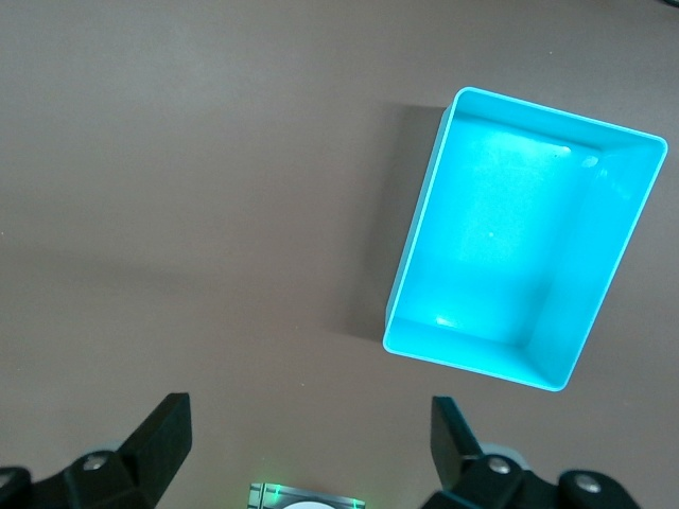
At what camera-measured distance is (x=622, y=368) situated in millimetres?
611

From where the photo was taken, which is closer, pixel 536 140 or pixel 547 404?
pixel 536 140

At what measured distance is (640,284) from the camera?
57.9 cm

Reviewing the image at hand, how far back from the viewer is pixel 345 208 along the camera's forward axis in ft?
1.869

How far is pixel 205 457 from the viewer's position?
675 millimetres

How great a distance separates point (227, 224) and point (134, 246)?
144mm

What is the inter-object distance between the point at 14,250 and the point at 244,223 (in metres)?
0.348

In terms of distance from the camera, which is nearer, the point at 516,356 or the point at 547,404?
the point at 516,356

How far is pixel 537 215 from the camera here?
0.562 metres

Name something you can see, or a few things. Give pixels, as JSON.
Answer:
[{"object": "whole bin", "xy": [424, 211]}]

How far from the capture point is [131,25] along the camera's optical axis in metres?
0.522

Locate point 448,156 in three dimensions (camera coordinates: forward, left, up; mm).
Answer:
(548, -142, 134)

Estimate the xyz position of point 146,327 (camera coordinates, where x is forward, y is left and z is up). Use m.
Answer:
(0.622, 0.297, -0.108)

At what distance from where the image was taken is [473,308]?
597mm

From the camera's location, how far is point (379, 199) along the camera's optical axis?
1.854 feet

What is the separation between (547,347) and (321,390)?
1.090 ft

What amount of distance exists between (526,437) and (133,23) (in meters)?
0.820
